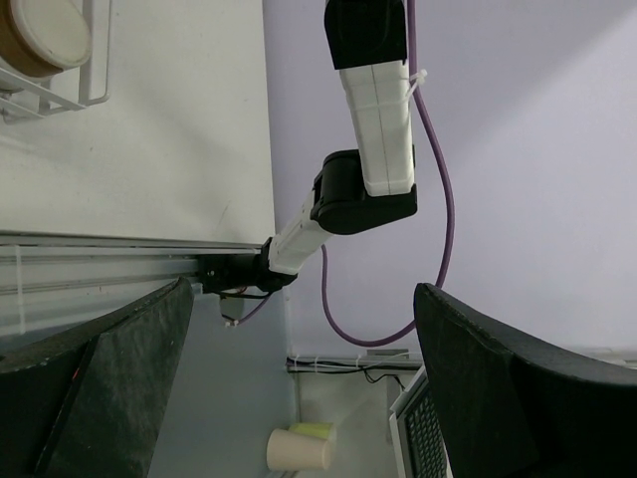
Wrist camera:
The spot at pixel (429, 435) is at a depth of 823 mm.
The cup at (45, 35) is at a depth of 308 mm.
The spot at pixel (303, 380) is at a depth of 1104 mm.
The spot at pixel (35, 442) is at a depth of 69 mm.
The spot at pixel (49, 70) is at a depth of 327 mm.
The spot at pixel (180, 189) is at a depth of 657 mm.
